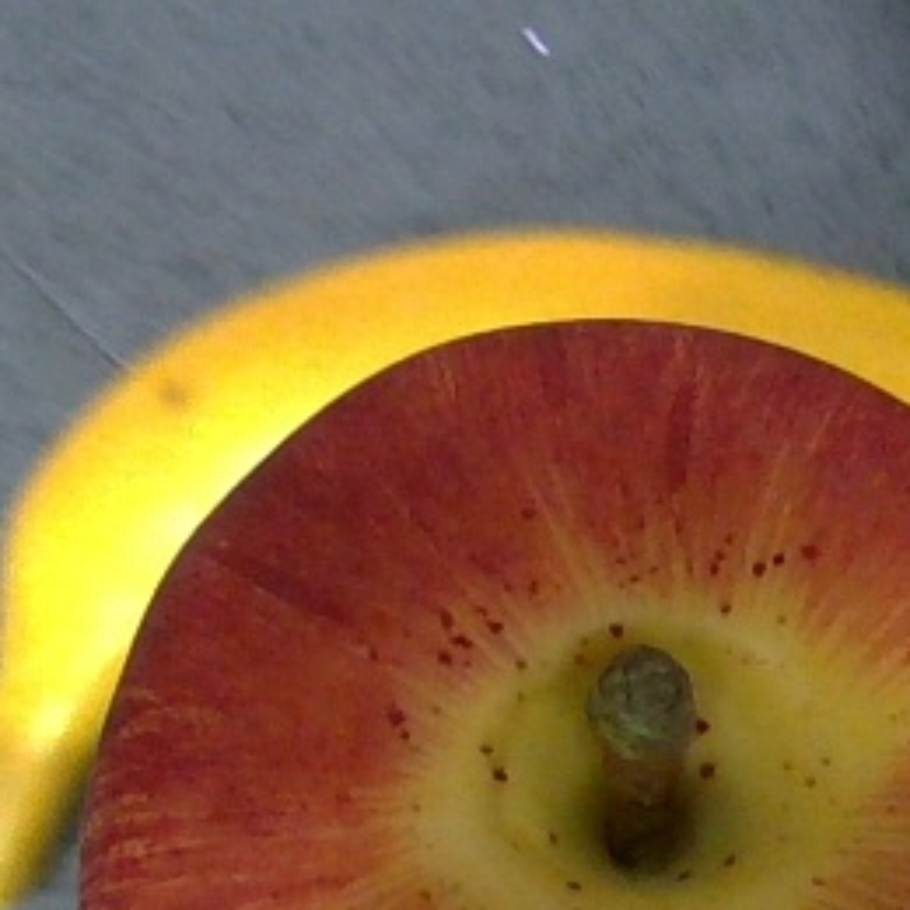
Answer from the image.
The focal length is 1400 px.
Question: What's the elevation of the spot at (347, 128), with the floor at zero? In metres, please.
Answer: ~0.000 m

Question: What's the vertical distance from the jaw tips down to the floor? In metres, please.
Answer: ~0.079 m

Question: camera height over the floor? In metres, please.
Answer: ~0.181 m

